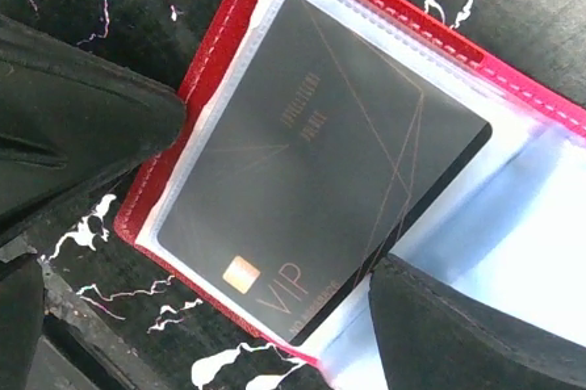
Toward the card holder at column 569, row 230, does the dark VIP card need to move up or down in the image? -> down
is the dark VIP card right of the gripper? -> yes
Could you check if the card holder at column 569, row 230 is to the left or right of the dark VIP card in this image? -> right
